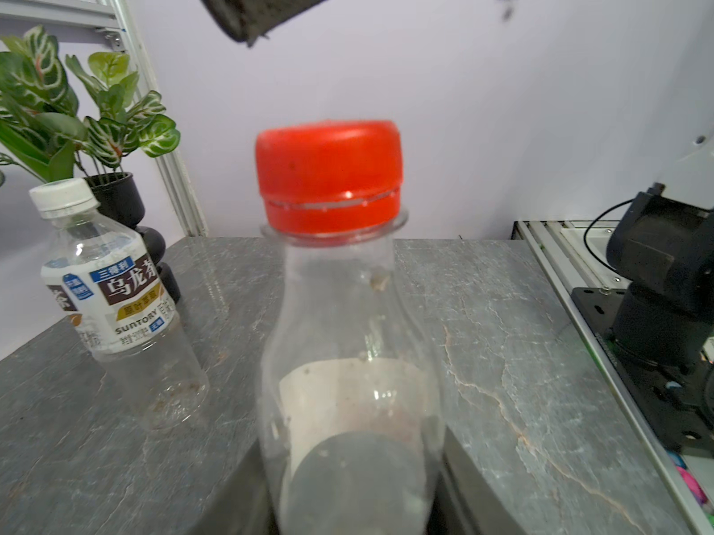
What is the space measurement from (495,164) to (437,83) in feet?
0.55

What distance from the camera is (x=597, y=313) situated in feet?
1.15

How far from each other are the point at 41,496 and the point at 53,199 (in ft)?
0.76

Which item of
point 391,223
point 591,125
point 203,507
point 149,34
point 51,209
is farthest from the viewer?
point 149,34

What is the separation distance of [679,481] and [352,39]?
60.8 centimetres

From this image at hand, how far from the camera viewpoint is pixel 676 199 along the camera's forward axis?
0.748 feet

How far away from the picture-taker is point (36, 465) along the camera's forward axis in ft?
0.86

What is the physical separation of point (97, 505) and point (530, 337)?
42.2 centimetres

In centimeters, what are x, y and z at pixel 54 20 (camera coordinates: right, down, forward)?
(-45.4, -34.7, 43.3)

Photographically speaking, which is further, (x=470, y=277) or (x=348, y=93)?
(x=348, y=93)

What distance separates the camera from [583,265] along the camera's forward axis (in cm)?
44.5

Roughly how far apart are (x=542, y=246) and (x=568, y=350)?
0.23 meters

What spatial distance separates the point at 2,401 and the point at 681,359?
2.246 ft

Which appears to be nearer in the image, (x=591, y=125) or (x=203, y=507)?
(x=203, y=507)

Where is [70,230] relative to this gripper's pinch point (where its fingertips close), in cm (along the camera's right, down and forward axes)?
(-18.9, -7.2, 9.9)

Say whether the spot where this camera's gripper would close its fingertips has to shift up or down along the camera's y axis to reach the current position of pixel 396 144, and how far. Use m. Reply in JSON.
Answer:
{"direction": "up", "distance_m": 0.072}

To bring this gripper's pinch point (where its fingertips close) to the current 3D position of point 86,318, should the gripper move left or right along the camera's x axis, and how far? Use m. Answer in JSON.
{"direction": "left", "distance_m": 0.187}

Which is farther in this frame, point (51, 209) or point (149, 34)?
point (149, 34)

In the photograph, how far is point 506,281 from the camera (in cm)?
43.0

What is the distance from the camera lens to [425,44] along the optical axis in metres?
0.48

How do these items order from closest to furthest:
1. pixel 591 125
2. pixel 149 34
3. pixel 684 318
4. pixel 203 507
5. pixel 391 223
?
pixel 391 223 < pixel 203 507 < pixel 684 318 < pixel 591 125 < pixel 149 34

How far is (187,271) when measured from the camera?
0.53 m

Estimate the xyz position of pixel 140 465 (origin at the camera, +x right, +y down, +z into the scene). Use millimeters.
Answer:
(-186, 159, 255)

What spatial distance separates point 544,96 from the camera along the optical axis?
488 millimetres

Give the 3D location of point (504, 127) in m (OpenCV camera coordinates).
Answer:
(0.251, -0.224, 0.517)

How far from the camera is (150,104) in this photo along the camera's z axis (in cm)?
35.3

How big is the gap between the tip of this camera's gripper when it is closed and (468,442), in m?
0.20
